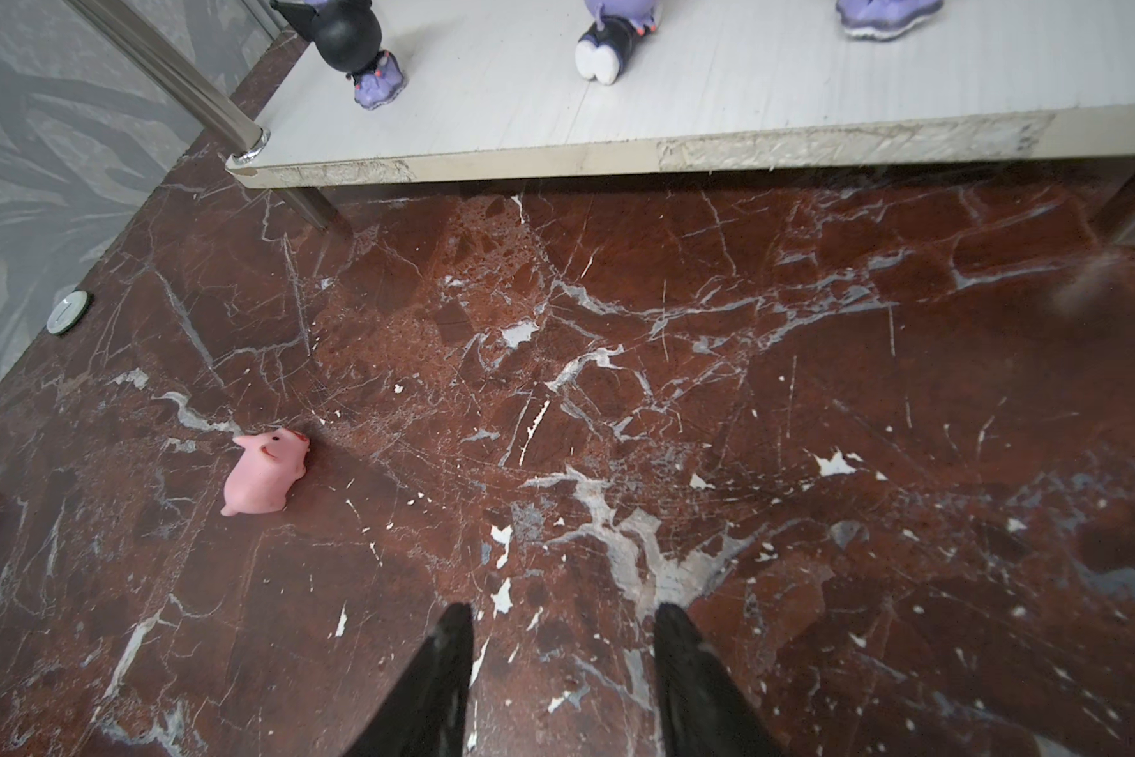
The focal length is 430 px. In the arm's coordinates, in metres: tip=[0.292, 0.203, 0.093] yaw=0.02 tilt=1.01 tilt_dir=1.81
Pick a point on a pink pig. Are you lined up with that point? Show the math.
Pink pig: at (269, 467)
Where the gripper would land if lowered straight down: (633, 629)
Offset right in the picture ≈ -0.184 m
Offset up in the picture ≈ 0.069 m
Picture right, in the arm's axes = (cos(yaw), sin(yaw)) = (cos(0.02), sin(0.02)) = (1.000, 0.020)
Picture up, in the arm's axes = (-sin(yaw), cos(yaw)) = (-0.020, 1.000)
Move = offset right × picture right + offset up × picture up = -0.184 × (1.000, 0.020) + 0.069 × (-0.020, 1.000) = (-0.185, 0.065) m
Goal = tip + move = (0.292, 0.203) + (-0.185, 0.065) = (0.107, 0.268) m
Distance to move = √((-0.185)² + 0.065²) = 0.196 m
Lined up (within 0.02 m)? 0.196 ≥ 0.02, so no
